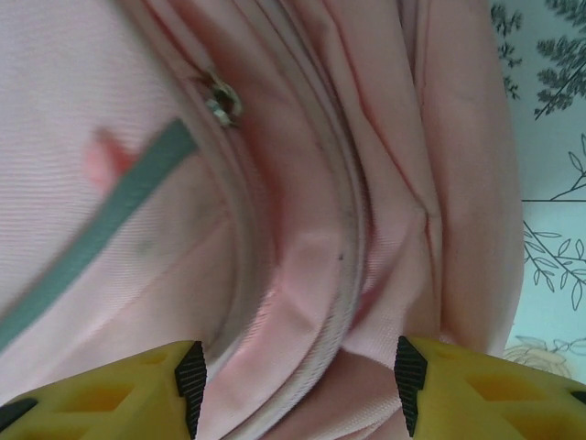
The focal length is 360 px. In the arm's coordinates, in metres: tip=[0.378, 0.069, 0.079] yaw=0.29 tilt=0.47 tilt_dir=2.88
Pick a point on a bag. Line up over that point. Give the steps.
Bag: at (273, 182)
Where the gripper would land: (319, 330)
Offset right in the image: about -0.016 m
Offset up in the image: about 0.042 m
Image right, in the arm's axes = (cos(yaw), sin(yaw)) = (cos(0.29), sin(0.29)) = (0.958, 0.286)
Image up, in the arm's axes = (-sin(yaw), cos(yaw)) = (-0.286, 0.958)
Move = offset right * image right + offset up * image up = -0.016 * (0.958, 0.286) + 0.042 * (-0.286, 0.958) = (-0.027, 0.036) m
New position = tip + move = (0.378, 0.069) + (-0.027, 0.036) = (0.351, 0.105) m
Length of the move = sqrt((-0.027)^2 + 0.036^2) = 0.045 m
Lined up already (within 0.02 m)? 0.045 >= 0.02, so no
